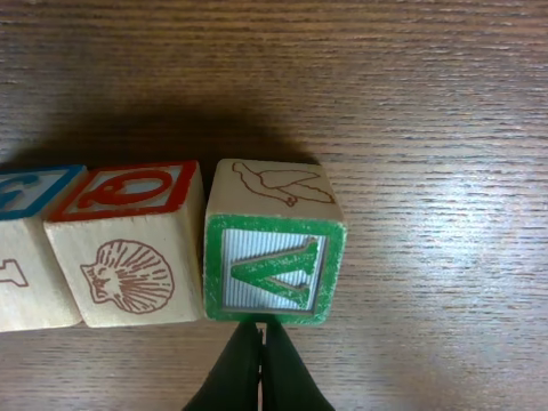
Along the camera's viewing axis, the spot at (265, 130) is 99 millimetres out.
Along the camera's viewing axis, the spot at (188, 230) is 78 millimetres out.
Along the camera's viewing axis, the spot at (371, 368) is 145 millimetres out.
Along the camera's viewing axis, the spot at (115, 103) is 94 millimetres out.
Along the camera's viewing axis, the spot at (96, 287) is 80 millimetres out.
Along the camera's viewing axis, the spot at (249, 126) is 98 millimetres out.
